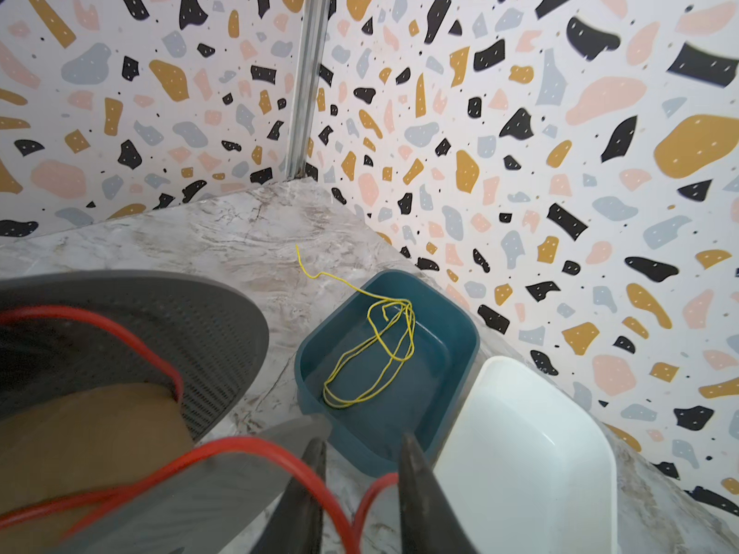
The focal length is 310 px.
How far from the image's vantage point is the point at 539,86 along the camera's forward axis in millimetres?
405

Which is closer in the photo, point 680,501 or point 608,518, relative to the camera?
point 608,518

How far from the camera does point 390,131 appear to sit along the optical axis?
1.840ft

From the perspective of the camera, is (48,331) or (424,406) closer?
(48,331)

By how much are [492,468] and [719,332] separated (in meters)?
0.31

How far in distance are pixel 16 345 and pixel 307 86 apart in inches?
25.67

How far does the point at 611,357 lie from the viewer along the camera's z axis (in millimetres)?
461

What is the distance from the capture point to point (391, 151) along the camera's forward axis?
0.57 m

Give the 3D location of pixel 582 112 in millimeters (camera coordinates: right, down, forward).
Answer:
(261, -189, 388)

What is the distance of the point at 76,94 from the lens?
0.40 metres

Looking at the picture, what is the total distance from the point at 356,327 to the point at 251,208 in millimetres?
299

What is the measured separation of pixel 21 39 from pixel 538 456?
2.507ft

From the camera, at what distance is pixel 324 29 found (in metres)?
0.57

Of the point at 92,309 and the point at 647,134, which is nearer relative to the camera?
the point at 92,309

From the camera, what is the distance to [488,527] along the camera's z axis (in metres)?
0.33

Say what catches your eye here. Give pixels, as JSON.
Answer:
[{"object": "red strand", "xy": [374, 484]}]

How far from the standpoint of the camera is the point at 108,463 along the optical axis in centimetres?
10.4

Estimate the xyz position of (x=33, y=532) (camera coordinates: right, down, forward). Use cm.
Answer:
(-9.5, 6.8, 8.6)
